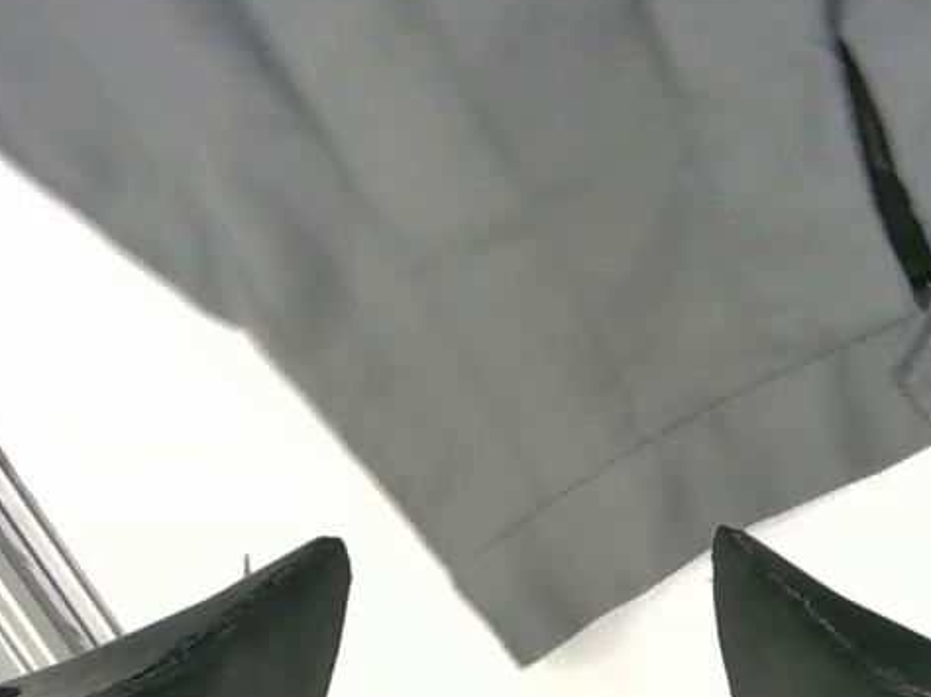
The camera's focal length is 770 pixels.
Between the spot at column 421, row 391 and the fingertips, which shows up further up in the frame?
the spot at column 421, row 391

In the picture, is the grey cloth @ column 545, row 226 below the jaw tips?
no

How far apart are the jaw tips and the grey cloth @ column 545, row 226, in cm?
approximately 13.0 cm

